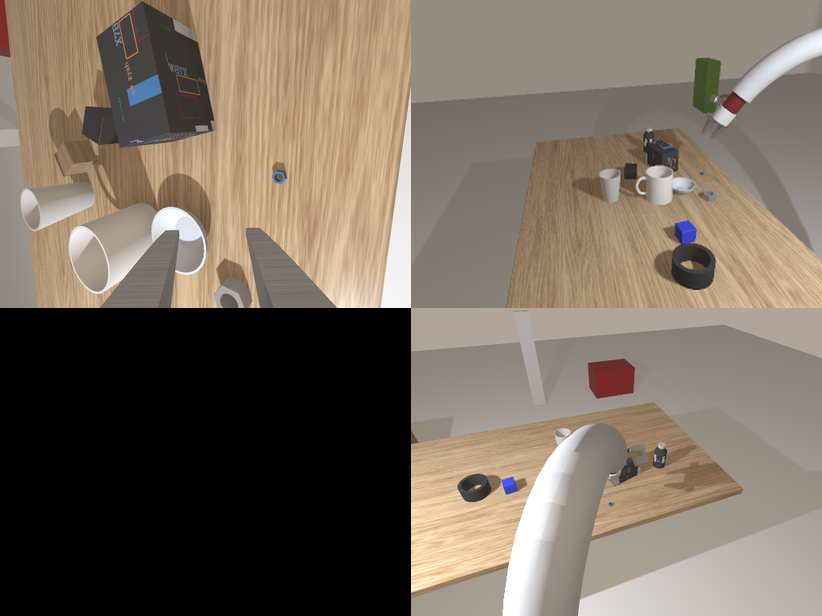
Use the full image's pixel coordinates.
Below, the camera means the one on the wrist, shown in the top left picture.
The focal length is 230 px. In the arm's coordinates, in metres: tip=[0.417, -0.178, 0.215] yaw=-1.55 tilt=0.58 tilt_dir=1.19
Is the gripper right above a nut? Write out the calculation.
Nut: pixel (276, 179)
Going straight down, the gripper lands at: (282, 175)
Offset right in the image ≈ -0.007 m
Offset up in the image ≈ -0.005 m
Image right, in the arm's axes = (cos(yaw), sin(yaw)) = (cos(-1.55), sin(-1.55)) = (0.021, -1.000)
Image up, in the arm's axes = (-sin(yaw), cos(yaw)) = (1.000, 0.021)
Move = offset right · image right + offset up · image up = -0.007 · (0.021, -1.000) + (-0.005) · (1.000, 0.021) = (-0.005, 0.007) m
Target = tip + move = (0.417, -0.178) + (-0.005, 0.007) = (0.412, -0.171) m
Length of the move = √((-0.005)² + 0.007²) = 0.009 m
Lined up (within 0.02 m)? 0.009 < 0.02, so yes
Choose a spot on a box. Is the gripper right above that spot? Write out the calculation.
Box: pixel (154, 79)
Going straight down, the gripper lands at: (282, 175)
Offset right in the image ≈ -0.096 m
Offset up in the image ≈ 0.099 m
Image right, in the arm's axes = (cos(yaw), sin(yaw)) = (cos(-1.55), sin(-1.55)) = (0.021, -1.000)
Image up, in the arm's axes = (-sin(yaw), cos(yaw)) = (1.000, 0.021)
Move = offset right · image right + offset up · image up = -0.096 · (0.021, -1.000) + 0.099 · (1.000, 0.021) = (0.097, 0.098) m
Target = tip + move = (0.417, -0.178) + (0.097, 0.098) = (0.514, -0.080) m
Length of the move = √(0.097² + 0.098²) = 0.138 m
Lined up (within 0.02 m)? 0.138 ≥ 0.02, so no
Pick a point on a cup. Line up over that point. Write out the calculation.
Cup: pixel (54, 202)
Going straight down, the gripper lands at: (282, 175)
Offset right in the image ≈ -0.342 m
Offset up in the image ≈ -0.060 m
Image right, in the arm's axes = (cos(yaw), sin(yaw)) = (cos(-1.55), sin(-1.55)) = (0.021, -1.000)
Image up, in the arm's axes = (-sin(yaw), cos(yaw)) = (1.000, 0.021)
Move = offset right · image right + offset up · image up = -0.342 · (0.021, -1.000) + (-0.060) · (1.000, 0.021) = (-0.067, 0.341) m
Target = tip + move = (0.417, -0.178) + (-0.067, 0.341) = (0.350, 0.163) m
Length of the move = √((-0.067)² + 0.341²) = 0.348 m
Lined up to begin with (within 0.02 m)? 0.348 ≥ 0.02, so no
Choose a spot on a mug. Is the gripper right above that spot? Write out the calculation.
Mug: pixel (117, 244)
Going straight down, the gripper lands at: (282, 175)
Offset right in the image ≈ -0.180 m
Offset up in the image ≈ -0.085 m
Image right, in the arm's axes = (cos(yaw), sin(yaw)) = (cos(-1.55), sin(-1.55)) = (0.021, -1.000)
Image up, in the arm's axes = (-sin(yaw), cos(yaw)) = (1.000, 0.021)
Move = offset right · image right + offset up · image up = -0.180 · (0.021, -1.000) + (-0.085) · (1.000, 0.021) = (-0.089, 0.178) m
Target = tip + move = (0.417, -0.178) + (-0.089, 0.178) = (0.328, 0.000) m
Length of the move = √((-0.089)² + 0.178²) = 0.199 m
Lined up (within 0.02 m)? 0.199 ≥ 0.02, so no
